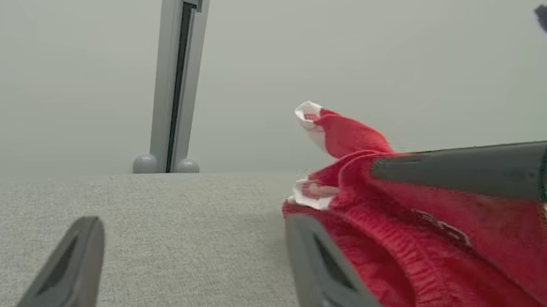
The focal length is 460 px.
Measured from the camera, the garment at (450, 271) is 10.2 inches away.
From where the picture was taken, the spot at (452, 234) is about 10.3 inches away.
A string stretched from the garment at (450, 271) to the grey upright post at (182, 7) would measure 21.5 inches.
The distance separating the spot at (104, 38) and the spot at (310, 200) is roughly 18.7 inches.
